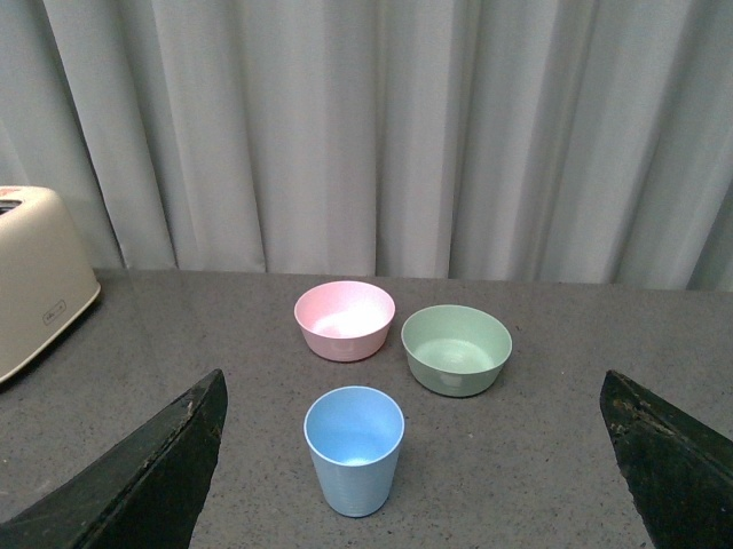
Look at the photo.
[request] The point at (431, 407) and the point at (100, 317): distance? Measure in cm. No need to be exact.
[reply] 46 cm
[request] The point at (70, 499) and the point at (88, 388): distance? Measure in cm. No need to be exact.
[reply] 52 cm
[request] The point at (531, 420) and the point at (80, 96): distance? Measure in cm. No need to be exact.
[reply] 65 cm
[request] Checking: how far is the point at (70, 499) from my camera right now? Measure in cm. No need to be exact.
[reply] 6 cm
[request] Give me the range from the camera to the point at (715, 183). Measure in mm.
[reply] 599 mm
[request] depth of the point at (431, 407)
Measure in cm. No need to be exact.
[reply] 47 cm
